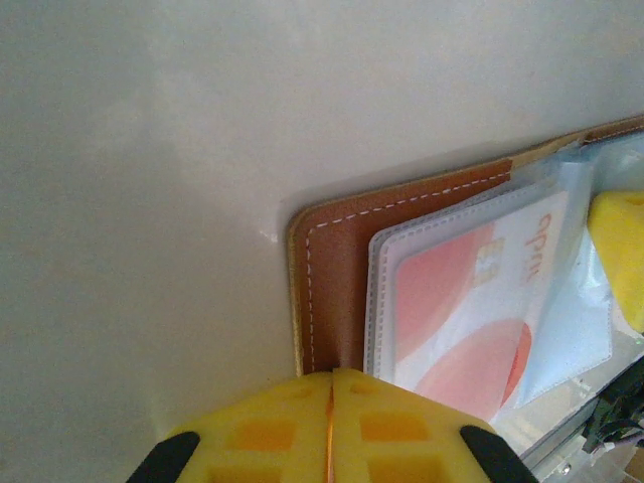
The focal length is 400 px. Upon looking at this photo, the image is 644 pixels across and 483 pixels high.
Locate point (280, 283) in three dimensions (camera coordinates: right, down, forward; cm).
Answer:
(-0.8, 0.8, 7.4)

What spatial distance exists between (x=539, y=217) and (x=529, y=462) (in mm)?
239

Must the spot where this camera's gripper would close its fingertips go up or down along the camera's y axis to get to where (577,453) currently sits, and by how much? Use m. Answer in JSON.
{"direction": "down", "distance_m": 0.143}

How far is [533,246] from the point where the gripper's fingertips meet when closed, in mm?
65

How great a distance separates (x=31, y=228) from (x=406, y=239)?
0.059 metres

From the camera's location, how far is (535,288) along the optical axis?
0.378ft

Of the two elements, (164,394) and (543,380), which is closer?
(164,394)

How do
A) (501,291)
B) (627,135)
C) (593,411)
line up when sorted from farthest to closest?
(593,411)
(627,135)
(501,291)

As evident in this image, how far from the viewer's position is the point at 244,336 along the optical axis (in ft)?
0.243

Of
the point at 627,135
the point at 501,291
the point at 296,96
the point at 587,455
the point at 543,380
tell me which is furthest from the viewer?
the point at 587,455

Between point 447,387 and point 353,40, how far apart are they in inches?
3.60

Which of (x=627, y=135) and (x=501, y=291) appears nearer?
(x=501, y=291)

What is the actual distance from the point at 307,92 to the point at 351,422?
0.178 feet

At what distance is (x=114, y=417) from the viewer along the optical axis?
65 millimetres

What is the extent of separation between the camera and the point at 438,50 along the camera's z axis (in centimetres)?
7.3

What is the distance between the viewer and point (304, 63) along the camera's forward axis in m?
0.059

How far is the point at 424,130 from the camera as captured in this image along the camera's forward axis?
7.9 cm

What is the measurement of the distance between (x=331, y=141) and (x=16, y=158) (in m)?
0.044

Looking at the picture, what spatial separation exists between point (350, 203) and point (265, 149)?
1.9 cm

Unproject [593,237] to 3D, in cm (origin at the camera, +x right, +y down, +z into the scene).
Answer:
(8.5, -0.1, 12.3)

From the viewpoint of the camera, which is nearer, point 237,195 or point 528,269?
point 237,195

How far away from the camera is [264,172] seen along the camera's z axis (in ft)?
0.206

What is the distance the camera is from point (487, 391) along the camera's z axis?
0.125 metres

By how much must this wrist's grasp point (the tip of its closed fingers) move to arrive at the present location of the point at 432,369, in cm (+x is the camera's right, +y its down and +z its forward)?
(2.6, -0.2, 0.7)

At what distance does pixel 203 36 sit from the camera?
0.050m

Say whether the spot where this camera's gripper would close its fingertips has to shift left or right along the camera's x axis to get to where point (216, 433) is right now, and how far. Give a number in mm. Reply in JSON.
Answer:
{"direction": "left", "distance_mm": 19}

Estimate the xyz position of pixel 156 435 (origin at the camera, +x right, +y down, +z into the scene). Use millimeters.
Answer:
(-30, 36, 72)
